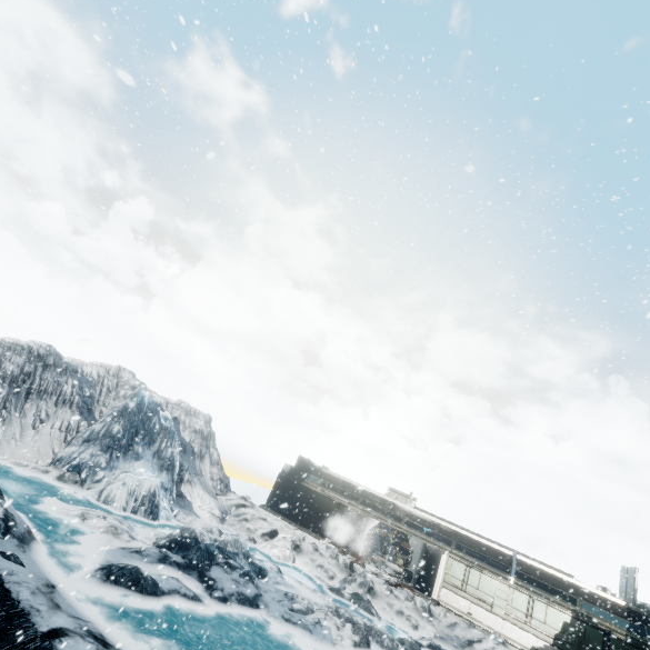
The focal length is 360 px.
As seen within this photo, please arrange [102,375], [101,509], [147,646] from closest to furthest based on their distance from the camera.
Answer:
[147,646] < [101,509] < [102,375]

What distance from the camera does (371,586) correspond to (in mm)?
20056

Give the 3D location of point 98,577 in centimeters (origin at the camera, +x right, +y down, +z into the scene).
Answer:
(-631, 710, 1009)

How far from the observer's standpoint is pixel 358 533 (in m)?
25.7

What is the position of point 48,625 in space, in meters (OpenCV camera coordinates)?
(-5.47, 5.98, 7.19)

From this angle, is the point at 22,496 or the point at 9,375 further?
the point at 9,375

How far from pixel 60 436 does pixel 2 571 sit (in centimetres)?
1366

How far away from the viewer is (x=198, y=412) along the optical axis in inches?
1167

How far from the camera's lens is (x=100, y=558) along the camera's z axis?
11.3 metres

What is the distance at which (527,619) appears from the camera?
20.3 meters

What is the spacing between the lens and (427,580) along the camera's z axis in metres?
23.1

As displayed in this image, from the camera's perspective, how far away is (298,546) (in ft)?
72.3

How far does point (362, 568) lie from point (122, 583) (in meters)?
17.8

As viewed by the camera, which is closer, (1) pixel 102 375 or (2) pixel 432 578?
(2) pixel 432 578

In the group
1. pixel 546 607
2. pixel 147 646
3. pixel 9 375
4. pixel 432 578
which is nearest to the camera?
pixel 147 646

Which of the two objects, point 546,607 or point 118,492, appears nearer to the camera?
point 118,492

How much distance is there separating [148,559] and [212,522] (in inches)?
383

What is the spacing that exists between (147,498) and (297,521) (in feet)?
46.6

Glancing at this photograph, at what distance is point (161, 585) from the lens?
11081 mm

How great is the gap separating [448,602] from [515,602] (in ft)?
12.7

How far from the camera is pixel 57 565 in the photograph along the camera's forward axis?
1022 centimetres

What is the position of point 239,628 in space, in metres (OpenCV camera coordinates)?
(-2.71, 9.77, 11.45)

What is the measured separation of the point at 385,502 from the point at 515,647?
11.2 m
